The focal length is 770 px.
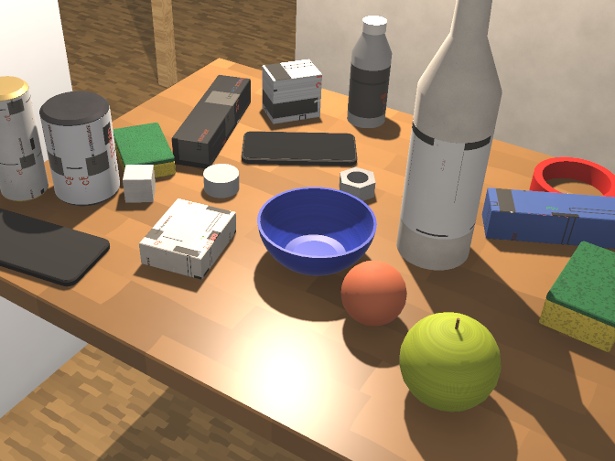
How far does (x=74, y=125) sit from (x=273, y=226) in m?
0.23

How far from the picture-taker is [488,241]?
2.730ft

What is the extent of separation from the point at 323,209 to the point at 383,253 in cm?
7.9

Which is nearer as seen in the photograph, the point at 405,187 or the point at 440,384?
the point at 440,384

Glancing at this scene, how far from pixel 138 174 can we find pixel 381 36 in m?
0.35

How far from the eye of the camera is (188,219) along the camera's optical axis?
800 millimetres

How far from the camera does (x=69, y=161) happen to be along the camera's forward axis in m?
0.82

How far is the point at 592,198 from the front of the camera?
2.752 ft

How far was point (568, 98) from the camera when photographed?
3.896ft

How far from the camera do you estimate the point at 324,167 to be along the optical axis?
0.94 meters

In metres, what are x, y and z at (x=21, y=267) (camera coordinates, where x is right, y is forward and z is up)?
(-0.286, 0.759, -0.037)

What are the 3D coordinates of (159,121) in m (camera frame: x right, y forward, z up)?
(-0.197, 1.018, 0.146)

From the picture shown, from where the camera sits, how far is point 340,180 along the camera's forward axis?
2.912ft

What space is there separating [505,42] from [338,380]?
72.8 centimetres

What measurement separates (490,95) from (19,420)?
126.1 cm

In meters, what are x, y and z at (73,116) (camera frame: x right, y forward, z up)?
(-0.245, 0.799, 0.120)

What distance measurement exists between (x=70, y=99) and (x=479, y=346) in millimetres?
507

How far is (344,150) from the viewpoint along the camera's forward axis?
95.7 centimetres

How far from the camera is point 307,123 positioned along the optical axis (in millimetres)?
1025
